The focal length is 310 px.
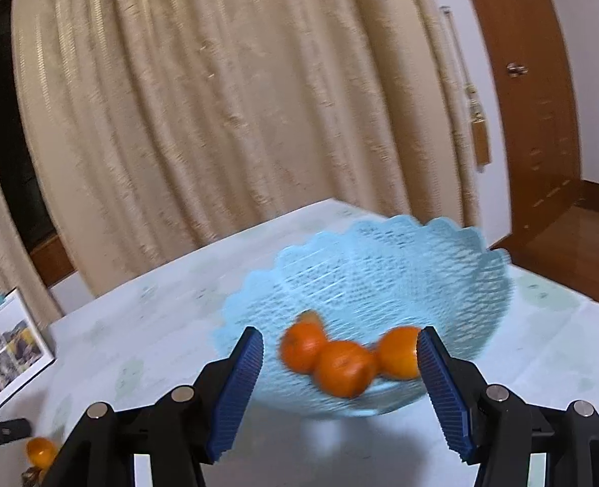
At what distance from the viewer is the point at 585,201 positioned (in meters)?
1.494

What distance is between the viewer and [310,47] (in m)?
0.667

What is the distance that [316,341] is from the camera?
0.671 feet

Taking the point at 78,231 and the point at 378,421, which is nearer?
the point at 378,421

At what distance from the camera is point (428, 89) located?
2.481 feet

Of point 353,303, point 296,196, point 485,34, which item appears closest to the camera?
point 353,303

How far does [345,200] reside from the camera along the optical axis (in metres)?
0.833

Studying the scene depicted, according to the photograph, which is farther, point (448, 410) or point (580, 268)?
point (580, 268)

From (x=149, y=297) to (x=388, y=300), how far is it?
1.249 feet

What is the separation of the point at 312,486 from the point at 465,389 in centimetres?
12.5

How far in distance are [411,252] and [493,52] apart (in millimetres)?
1317

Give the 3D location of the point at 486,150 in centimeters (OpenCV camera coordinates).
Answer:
(73.3, -38.2, 104.2)

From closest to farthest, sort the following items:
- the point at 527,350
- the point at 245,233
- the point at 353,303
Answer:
the point at 527,350, the point at 353,303, the point at 245,233

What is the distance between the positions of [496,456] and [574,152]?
89.73 inches

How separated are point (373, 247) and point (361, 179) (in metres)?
0.581

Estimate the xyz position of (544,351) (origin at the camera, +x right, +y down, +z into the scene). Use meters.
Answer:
(0.163, 0.073, 0.152)

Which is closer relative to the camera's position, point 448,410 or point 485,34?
point 448,410

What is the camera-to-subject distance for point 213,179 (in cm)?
77.2

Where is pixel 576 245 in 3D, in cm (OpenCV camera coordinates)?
(150.1, -0.8, 120.4)

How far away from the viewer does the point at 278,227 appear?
21.34 inches

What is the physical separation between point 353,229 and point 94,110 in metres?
0.618

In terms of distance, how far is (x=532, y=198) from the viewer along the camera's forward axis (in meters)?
1.294

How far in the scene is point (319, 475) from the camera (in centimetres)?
14.3
